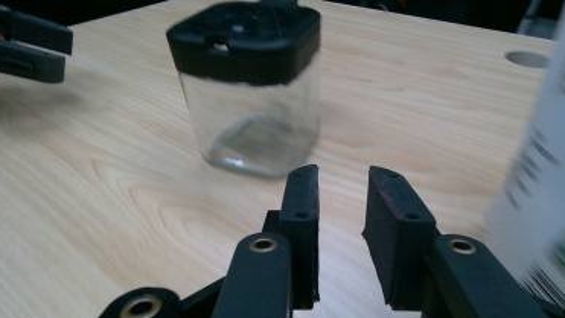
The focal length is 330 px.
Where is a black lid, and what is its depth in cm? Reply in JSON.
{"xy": [245, 41], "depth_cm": 15.9}
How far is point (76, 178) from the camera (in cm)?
21.9
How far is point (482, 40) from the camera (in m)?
0.413
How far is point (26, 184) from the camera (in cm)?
21.4
